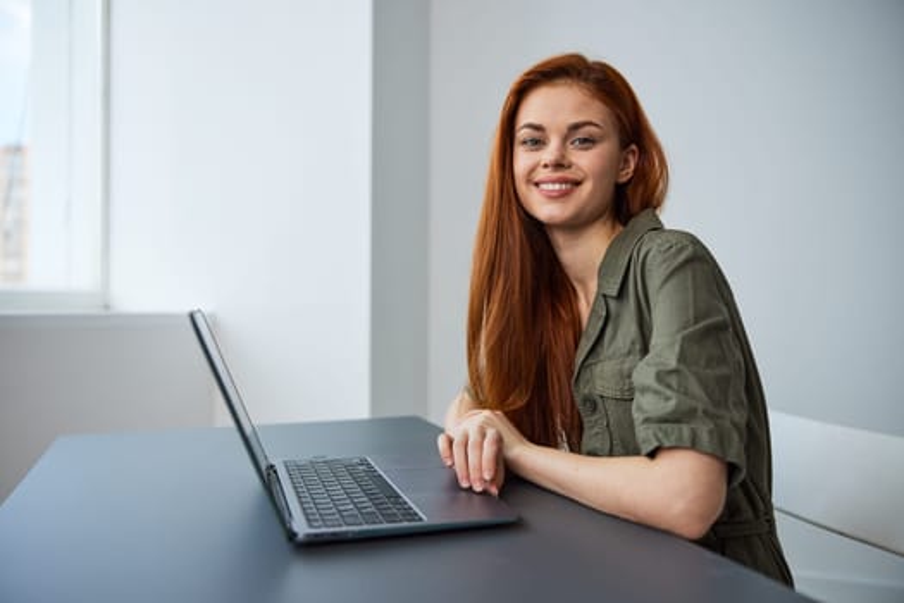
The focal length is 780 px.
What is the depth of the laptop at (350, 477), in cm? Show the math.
Edges: (197, 341), (517, 520)
True span ≈ 37.4 cm
Span in pixels = √((517 - 197)² + (520 - 341)²) = 367 px
Distance = focal length × true span / span in pixels = 780 × 37.4 / 367 = 79.5 cm
